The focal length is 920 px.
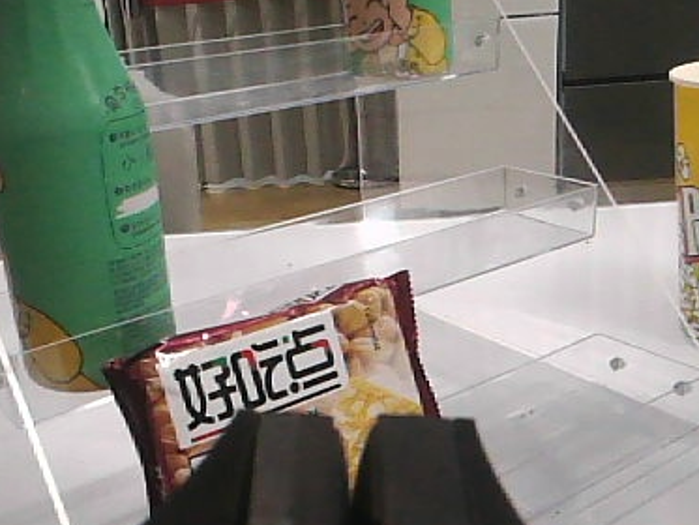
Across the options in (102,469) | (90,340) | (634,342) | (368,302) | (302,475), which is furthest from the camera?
(634,342)

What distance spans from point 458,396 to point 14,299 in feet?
0.932

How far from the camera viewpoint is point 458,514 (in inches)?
3.60

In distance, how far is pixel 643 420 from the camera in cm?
52.4

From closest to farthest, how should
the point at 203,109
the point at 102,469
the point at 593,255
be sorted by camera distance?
the point at 203,109
the point at 102,469
the point at 593,255

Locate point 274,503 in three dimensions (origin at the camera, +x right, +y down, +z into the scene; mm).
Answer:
(-8, 25, 94)

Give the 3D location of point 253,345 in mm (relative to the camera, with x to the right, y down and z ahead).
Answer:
(-38, 33, 366)

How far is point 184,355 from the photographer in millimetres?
351

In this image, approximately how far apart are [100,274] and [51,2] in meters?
0.105

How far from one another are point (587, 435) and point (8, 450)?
33.8cm

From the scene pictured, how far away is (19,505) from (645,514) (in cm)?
32.0

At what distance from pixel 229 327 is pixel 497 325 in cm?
34.0

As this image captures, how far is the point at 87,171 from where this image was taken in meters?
0.356

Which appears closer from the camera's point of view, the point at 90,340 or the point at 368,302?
the point at 90,340

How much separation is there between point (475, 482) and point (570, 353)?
533 millimetres

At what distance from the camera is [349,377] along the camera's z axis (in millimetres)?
388

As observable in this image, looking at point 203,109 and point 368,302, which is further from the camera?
point 203,109

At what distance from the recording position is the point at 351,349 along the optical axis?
0.390 metres

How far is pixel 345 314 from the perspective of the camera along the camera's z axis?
1.285 feet

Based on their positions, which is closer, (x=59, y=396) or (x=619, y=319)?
(x=59, y=396)

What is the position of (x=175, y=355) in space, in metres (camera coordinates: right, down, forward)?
(-0.066, 0.035, 0.350)

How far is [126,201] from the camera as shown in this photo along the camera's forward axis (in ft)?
1.207

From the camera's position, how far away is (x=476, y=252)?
486 mm
